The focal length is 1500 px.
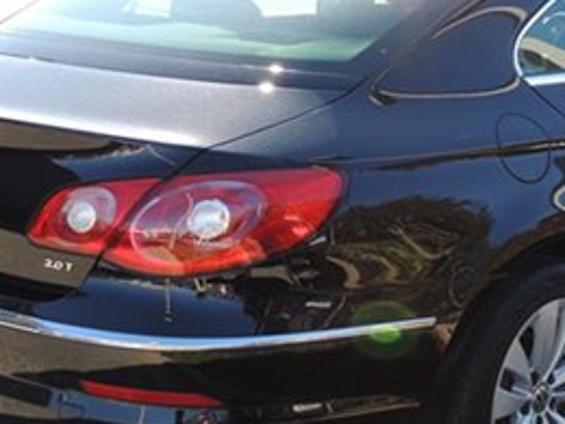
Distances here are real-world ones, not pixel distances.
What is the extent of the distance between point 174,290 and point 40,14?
1.48m

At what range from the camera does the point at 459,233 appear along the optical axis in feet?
11.7

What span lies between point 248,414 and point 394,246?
19.7 inches

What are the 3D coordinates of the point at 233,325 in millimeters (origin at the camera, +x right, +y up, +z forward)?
(-104, -243, 3283)

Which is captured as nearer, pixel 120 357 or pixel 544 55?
pixel 120 357

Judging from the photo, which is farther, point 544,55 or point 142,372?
point 544,55

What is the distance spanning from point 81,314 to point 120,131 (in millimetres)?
421

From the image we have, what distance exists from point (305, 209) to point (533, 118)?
2.60ft

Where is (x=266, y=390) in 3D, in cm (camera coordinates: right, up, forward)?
(-3, -39, 333)

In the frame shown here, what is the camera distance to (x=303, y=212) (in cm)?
332

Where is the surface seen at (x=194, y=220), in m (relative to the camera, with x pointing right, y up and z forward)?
(-0.19, -0.02, 3.28)

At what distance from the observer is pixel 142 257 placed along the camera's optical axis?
3.31 meters

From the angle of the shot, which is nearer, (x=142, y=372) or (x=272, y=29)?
(x=142, y=372)

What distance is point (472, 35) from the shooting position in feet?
12.5

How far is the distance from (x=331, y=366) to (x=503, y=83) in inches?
35.6

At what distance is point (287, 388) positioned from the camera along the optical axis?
11.0 feet

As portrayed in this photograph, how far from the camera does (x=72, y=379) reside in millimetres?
3365

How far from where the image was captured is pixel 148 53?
13.0ft

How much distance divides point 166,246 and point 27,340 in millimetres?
390

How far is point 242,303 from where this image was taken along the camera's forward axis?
3289 mm

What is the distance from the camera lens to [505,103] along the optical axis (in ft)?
12.4
